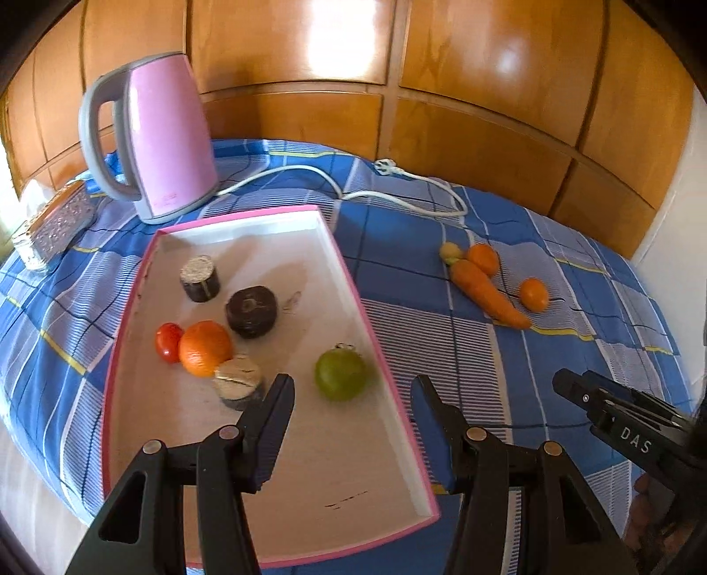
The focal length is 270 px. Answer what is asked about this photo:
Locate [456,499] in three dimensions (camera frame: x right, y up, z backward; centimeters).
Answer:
(6.7, -12.2, -13.1)

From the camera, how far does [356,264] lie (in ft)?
0.89

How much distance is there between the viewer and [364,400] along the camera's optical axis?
173mm

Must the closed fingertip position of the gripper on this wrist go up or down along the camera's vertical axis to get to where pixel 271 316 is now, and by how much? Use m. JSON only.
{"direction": "up", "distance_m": 0.029}

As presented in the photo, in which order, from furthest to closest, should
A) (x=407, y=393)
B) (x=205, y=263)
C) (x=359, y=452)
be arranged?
(x=205, y=263), (x=407, y=393), (x=359, y=452)

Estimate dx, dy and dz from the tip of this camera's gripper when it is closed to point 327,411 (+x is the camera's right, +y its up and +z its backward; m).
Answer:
(-0.015, -0.032, -0.036)

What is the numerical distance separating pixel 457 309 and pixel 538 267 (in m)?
0.17

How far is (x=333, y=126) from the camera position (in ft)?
1.31

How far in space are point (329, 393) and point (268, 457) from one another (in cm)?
8.3

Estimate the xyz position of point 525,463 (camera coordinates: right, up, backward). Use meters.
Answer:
(0.054, -0.048, -0.061)

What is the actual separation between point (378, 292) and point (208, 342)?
0.498ft

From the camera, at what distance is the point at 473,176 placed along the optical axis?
430mm

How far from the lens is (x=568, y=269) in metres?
0.32

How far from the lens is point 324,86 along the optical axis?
0.34 m

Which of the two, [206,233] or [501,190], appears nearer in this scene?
[206,233]

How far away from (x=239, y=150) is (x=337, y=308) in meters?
0.40

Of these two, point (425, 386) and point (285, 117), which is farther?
point (285, 117)

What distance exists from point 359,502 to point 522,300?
253mm

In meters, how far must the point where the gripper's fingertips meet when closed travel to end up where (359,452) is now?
0.06

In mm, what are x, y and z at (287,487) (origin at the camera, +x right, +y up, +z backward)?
(-37, -105, -131)

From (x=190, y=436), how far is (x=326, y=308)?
145 millimetres

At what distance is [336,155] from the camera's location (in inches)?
16.26

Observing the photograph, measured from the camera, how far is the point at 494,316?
0.781ft

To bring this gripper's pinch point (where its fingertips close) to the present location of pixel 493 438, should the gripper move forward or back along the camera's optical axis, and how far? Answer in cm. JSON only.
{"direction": "back", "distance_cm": 6.0}

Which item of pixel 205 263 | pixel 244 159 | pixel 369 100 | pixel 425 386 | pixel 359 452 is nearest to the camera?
pixel 425 386

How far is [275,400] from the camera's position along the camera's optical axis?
0.10 m

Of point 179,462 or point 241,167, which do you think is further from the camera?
point 241,167
